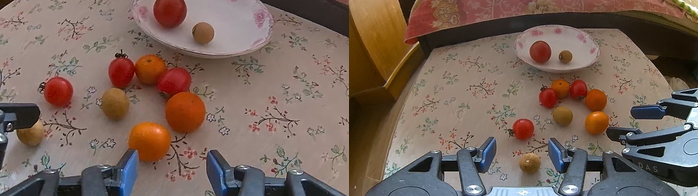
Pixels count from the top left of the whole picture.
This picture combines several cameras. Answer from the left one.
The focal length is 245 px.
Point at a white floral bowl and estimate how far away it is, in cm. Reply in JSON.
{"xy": [242, 2], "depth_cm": 32.7}
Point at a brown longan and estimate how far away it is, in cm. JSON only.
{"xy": [203, 33], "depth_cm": 27.7}
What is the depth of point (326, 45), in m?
0.313
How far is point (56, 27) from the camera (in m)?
0.302
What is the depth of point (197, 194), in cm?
18.4
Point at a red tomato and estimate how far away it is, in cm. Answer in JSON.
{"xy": [169, 9], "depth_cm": 27.7}
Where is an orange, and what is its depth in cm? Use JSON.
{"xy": [150, 141], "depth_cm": 18.4}
